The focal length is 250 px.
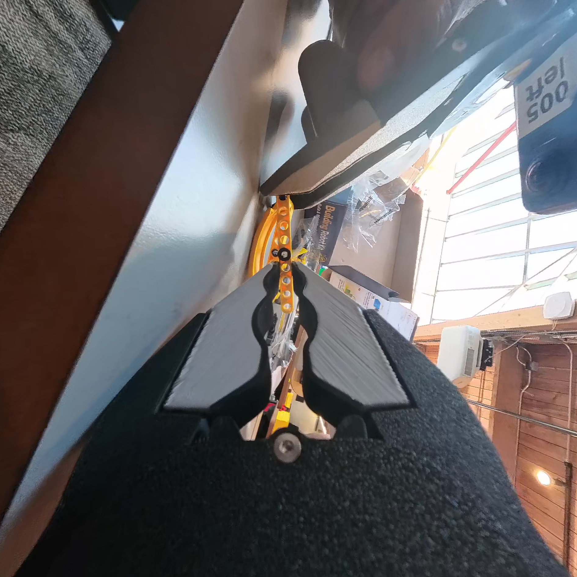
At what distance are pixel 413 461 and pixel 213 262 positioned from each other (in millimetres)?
92

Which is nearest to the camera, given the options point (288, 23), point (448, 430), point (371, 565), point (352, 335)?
point (371, 565)

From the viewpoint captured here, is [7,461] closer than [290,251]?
Yes

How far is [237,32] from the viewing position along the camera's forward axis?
0.076 metres

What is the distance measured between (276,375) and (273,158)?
56.1 cm

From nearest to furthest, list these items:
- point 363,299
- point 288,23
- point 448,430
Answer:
1. point 448,430
2. point 288,23
3. point 363,299

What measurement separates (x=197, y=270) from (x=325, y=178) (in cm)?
8.3

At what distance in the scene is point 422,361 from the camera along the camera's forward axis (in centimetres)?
7.6

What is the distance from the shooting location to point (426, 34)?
0.334 ft

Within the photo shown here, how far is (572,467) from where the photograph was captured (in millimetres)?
2272

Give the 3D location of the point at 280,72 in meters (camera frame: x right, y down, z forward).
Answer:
(-0.004, -0.104, 0.120)

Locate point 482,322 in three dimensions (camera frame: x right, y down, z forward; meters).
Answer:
(2.473, 0.432, 3.136)

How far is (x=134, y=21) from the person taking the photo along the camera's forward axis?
71 millimetres

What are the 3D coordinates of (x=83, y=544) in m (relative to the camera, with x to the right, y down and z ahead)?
(-0.033, 0.041, 0.039)

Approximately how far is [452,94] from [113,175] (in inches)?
6.31

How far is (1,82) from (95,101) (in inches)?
30.86

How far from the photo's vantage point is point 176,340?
0.272 feet

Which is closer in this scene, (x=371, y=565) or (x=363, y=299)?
(x=371, y=565)

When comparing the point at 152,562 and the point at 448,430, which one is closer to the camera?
the point at 152,562

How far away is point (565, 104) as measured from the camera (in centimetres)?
12.3

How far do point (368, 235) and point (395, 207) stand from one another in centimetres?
20.4

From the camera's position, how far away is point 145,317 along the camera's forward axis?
0.071 metres

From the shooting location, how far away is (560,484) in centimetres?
229.5
